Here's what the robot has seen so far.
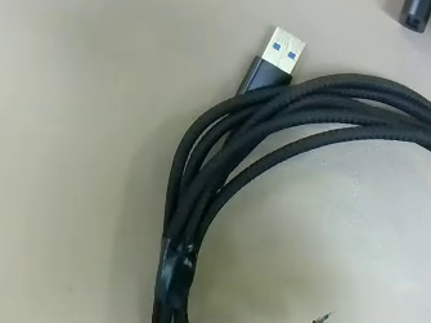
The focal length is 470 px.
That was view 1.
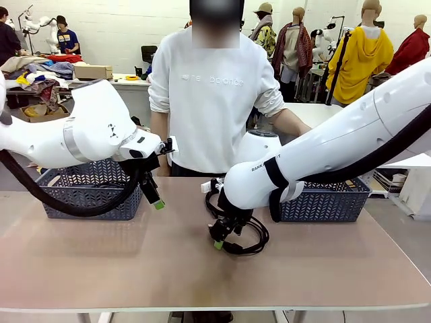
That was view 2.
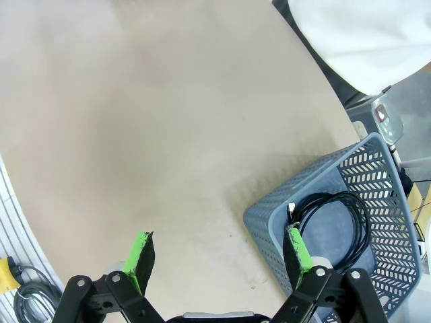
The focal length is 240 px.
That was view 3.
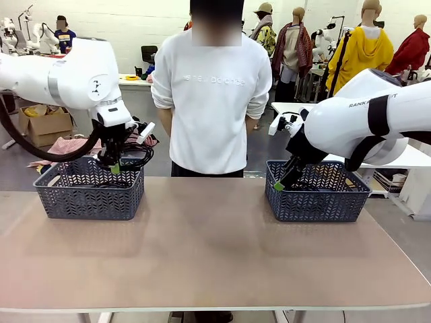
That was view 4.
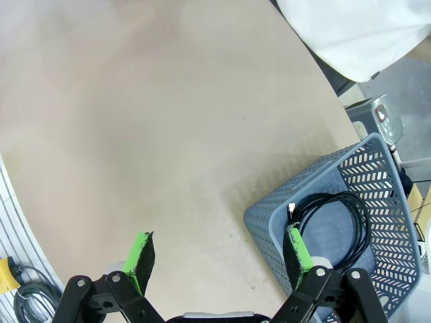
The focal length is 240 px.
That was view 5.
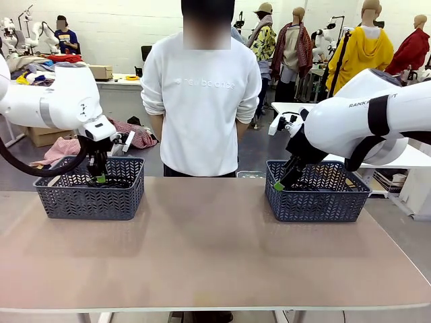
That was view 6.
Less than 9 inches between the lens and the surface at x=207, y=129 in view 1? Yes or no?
yes
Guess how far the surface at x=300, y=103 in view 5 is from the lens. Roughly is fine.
16 inches
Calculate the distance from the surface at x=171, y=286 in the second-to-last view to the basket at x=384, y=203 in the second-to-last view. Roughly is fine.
14 inches
